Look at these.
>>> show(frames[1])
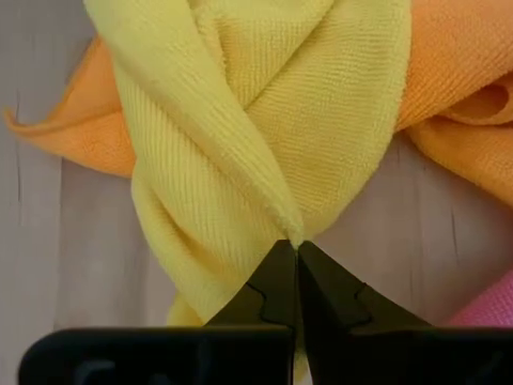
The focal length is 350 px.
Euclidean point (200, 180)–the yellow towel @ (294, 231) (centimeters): 4
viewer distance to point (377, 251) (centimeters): 16
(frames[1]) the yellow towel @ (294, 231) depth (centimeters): 11
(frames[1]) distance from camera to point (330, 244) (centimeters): 16
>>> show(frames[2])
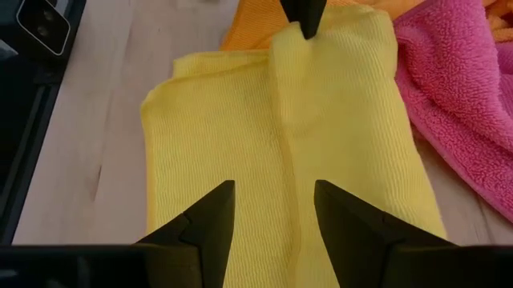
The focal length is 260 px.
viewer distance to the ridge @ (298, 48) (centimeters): 19
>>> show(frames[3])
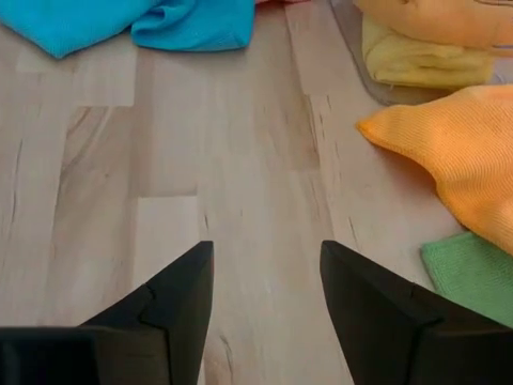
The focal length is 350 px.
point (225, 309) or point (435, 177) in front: point (225, 309)
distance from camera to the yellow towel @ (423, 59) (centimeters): 28
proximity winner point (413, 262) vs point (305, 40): point (413, 262)
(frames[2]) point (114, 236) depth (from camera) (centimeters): 18
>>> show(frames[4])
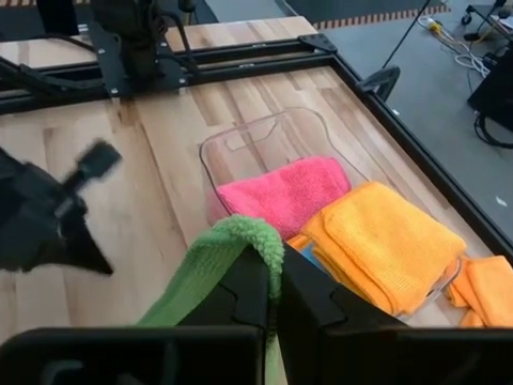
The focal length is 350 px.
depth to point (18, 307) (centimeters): 34
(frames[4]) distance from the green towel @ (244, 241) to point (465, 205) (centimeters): 52
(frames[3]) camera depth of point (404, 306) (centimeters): 7
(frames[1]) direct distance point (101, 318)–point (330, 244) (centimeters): 12
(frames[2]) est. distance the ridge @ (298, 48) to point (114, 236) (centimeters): 18
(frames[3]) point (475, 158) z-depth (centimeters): 25
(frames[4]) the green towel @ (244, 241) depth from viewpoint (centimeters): 10
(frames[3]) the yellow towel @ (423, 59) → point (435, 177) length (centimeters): 10
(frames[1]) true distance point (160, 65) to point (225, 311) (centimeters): 9
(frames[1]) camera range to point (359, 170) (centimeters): 13
